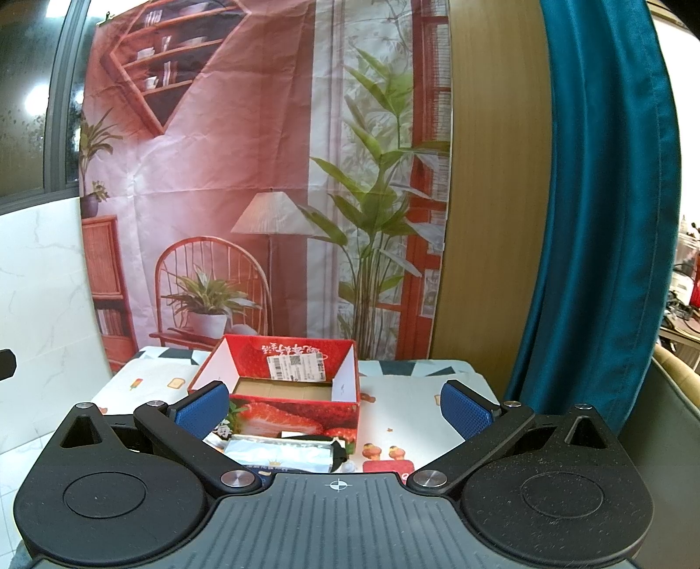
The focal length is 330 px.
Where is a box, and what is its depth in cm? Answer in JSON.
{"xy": [268, 405], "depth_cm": 52.8}
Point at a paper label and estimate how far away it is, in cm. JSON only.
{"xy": [300, 366], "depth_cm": 75.2}
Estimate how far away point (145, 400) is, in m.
0.66
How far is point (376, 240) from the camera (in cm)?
90.2
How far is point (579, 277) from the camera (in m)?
0.47
